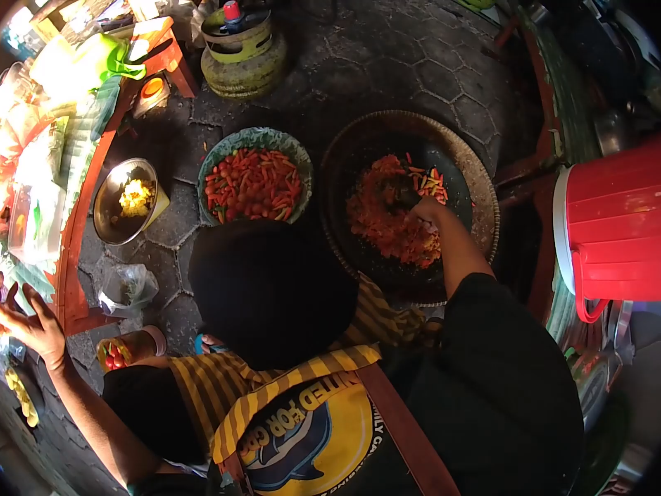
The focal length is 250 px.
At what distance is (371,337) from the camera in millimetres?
315

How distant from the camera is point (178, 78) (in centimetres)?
54.4

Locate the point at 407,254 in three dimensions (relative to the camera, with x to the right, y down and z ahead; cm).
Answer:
(19.7, 1.7, 63.5)

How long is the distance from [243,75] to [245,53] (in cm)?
6.5

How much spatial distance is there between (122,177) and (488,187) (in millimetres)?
1156

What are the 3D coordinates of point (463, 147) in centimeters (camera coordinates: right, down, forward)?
(44.0, -33.1, 70.9)

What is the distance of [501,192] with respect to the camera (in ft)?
2.46

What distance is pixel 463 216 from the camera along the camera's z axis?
649 millimetres

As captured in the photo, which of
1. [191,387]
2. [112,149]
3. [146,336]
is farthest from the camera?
[112,149]

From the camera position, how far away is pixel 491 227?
0.70m

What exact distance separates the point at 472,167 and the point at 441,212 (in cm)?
40.1

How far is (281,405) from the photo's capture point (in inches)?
8.76

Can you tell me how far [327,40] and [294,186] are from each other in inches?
23.96

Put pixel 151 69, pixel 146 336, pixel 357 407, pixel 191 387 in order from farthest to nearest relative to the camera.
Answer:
pixel 146 336 → pixel 151 69 → pixel 191 387 → pixel 357 407

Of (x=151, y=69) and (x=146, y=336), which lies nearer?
(x=151, y=69)

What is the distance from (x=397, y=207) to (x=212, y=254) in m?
0.51

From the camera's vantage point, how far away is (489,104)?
776 mm

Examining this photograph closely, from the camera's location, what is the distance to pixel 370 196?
25.32 inches

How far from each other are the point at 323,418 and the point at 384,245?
0.48 metres

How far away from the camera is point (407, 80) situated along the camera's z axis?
0.74 meters

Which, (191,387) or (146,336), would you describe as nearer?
(191,387)

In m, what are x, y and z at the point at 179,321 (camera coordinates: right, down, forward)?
(-0.434, 0.213, 0.618)

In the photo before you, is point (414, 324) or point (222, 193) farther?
point (222, 193)
